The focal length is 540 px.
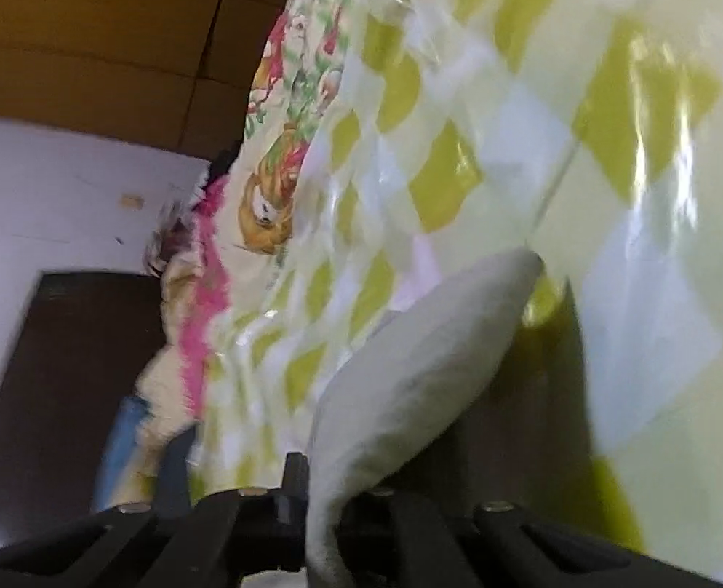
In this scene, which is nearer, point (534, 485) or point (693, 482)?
point (693, 482)

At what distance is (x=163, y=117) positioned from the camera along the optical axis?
2197 mm

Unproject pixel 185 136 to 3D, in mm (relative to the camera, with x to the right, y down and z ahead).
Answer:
(-781, -725, 2268)

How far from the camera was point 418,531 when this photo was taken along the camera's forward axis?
7.9 centimetres

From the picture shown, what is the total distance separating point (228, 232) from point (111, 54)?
154.1cm

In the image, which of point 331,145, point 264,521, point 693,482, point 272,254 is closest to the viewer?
point 264,521

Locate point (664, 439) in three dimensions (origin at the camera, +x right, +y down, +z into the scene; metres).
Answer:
(0.092, 0.041, 0.138)

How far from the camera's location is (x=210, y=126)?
7.382 feet

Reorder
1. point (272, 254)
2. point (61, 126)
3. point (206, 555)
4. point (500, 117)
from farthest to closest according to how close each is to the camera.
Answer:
point (61, 126) → point (272, 254) → point (500, 117) → point (206, 555)

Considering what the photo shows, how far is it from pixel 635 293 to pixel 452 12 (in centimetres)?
25.5

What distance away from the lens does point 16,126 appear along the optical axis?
210.9 cm

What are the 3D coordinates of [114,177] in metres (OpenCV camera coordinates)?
(-1.046, -0.520, 2.099)

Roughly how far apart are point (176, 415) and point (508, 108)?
96.3 cm

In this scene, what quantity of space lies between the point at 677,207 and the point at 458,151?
15.7 centimetres

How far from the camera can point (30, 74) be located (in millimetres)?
1947

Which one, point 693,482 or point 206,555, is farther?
point 693,482

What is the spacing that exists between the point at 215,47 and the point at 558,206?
84.72 inches

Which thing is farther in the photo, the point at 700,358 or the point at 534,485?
the point at 534,485

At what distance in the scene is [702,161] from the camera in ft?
0.456

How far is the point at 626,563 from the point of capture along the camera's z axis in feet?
0.213

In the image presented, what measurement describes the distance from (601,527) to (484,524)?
0.320 ft

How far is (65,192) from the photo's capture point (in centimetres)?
194.7

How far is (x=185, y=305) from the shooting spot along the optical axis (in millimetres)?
1339
